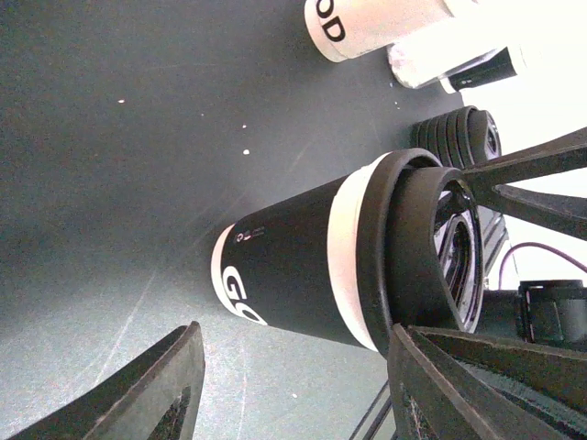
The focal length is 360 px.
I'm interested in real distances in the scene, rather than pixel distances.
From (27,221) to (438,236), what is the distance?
0.161 meters

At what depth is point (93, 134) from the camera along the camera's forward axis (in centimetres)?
16.7

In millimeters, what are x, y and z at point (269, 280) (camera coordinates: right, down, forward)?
(-11, 26, 159)

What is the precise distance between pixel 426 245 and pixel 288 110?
0.608 ft

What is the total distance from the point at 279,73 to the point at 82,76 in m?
0.141

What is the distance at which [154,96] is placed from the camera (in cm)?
19.2

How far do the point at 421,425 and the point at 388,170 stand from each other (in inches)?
3.36

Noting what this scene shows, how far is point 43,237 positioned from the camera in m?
0.147

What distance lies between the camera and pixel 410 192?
0.408 feet

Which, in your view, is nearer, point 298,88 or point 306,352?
point 306,352

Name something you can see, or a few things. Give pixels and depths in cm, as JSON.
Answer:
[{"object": "takeout coffee", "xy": [293, 276], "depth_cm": 14.6}, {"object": "dark table", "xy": [138, 137], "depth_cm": 18.2}, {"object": "white cup", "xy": [367, 23], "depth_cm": 27.3}]

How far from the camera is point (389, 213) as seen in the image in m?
0.124

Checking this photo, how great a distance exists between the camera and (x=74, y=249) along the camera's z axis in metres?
0.155

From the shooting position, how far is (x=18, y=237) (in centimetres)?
14.1

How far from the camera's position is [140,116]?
0.606 ft

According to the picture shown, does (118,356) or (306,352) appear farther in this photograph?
(306,352)

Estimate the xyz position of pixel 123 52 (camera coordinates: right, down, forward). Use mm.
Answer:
(-88, -87, 183)

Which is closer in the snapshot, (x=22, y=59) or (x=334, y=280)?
(x=334, y=280)
